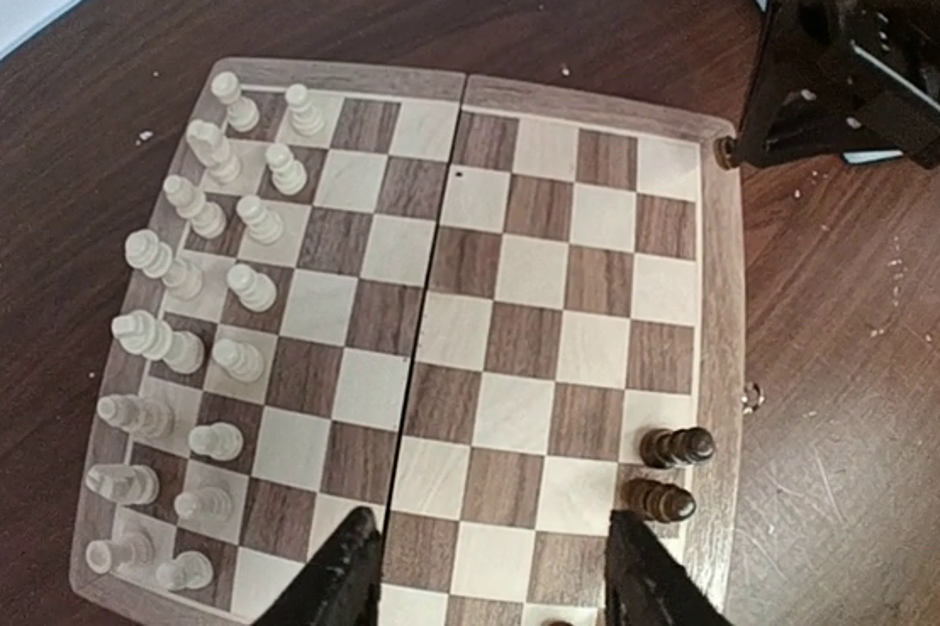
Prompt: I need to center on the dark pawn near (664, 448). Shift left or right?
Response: Going by the photo, right.

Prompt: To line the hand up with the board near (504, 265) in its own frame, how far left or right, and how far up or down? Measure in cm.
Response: Aligning the claw with the board near (504, 265) in the gripper frame takes 0.4 cm to the right and 2.4 cm down.

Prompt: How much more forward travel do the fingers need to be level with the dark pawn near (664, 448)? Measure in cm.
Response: Roughly 8.6 cm ahead of the tips.

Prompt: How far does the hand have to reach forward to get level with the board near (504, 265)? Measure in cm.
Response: Approx. 15.6 cm.

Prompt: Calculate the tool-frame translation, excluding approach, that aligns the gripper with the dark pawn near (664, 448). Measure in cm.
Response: Shift 6.4 cm to the right and 6.6 cm down.

